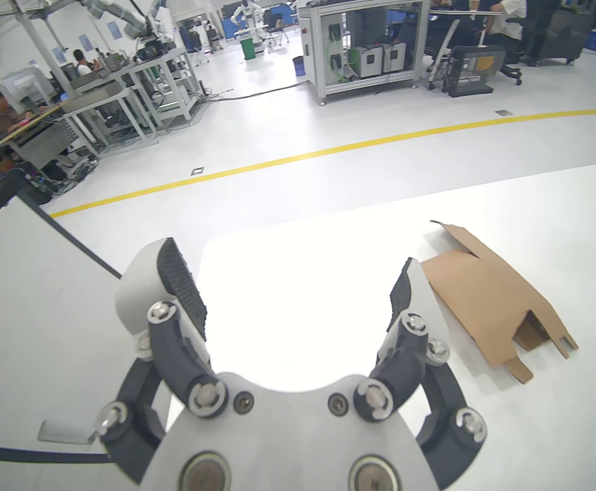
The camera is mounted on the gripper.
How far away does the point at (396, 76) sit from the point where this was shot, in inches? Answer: ~95.6 inches.
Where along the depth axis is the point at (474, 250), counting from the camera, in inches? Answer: ~11.8 inches.
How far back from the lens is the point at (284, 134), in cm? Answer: ~231.3 centimeters.
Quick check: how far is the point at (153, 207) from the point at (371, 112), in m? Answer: ~2.337 meters.
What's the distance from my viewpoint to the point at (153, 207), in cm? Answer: ~194.0 centimeters.
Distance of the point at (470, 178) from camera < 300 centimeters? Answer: Yes.
